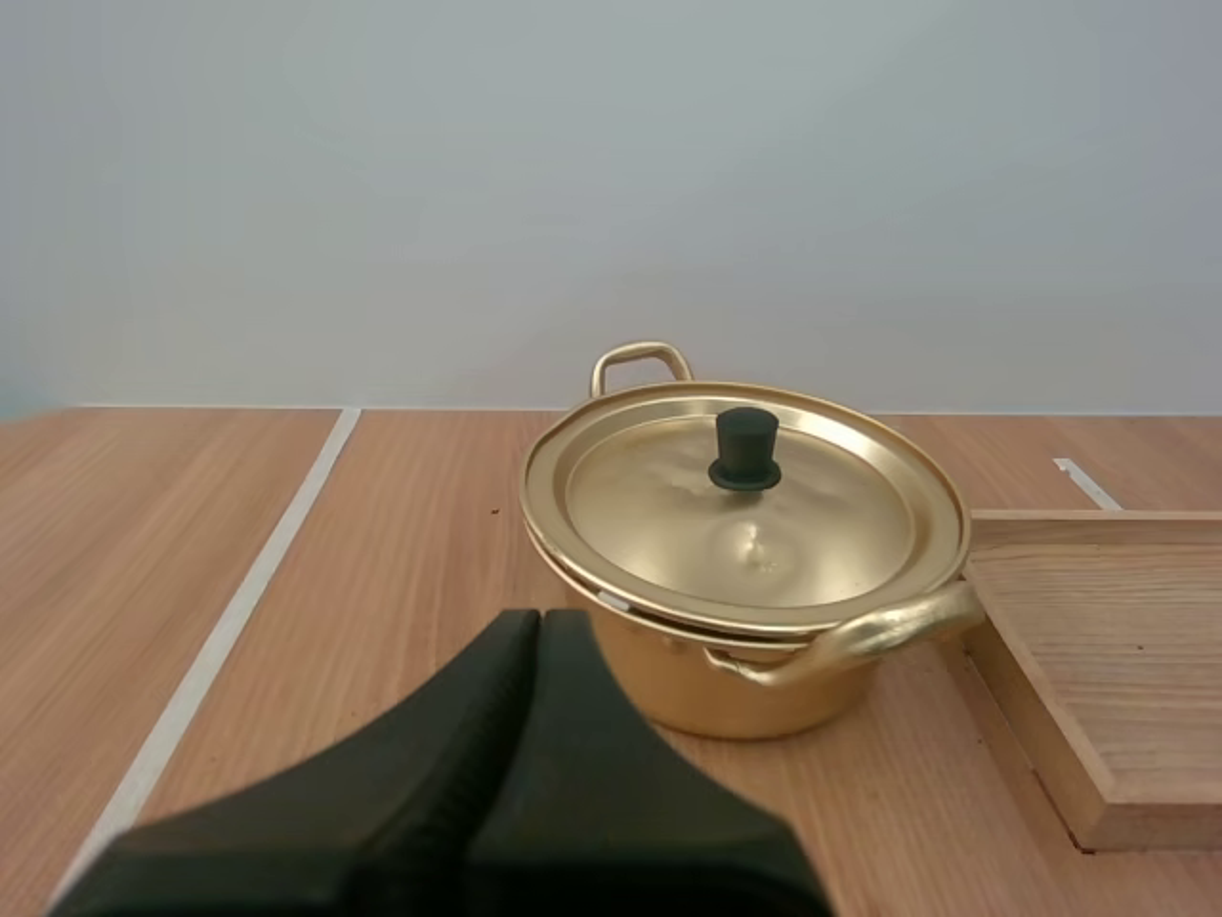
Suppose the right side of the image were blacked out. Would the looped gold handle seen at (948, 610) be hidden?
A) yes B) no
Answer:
A
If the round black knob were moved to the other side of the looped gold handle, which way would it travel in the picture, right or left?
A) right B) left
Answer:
A
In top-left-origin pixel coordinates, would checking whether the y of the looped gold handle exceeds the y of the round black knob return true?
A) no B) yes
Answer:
B
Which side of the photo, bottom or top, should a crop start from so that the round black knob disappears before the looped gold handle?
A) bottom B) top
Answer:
B
